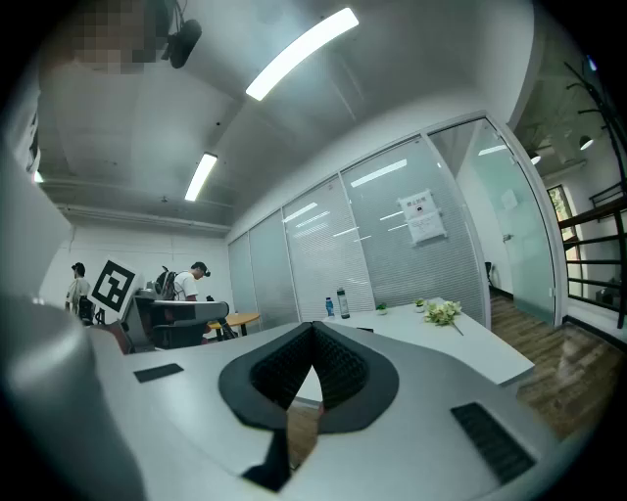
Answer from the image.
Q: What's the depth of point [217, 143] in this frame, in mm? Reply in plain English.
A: The distance from the camera to point [217, 143] is 2077 mm.
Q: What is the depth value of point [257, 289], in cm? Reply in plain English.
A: Point [257, 289] appears at a camera distance of 276.5 cm.
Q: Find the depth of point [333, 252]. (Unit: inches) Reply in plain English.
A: Point [333, 252] is at a depth of 71.1 in.
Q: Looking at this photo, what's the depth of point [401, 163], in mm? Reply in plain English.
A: In camera coordinates, point [401, 163] has a depth of 1355 mm.
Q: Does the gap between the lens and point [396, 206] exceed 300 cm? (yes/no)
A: no
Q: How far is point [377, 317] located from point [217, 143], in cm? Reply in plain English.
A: Point [377, 317] and point [217, 143] sit about 349.3 cm from each other.
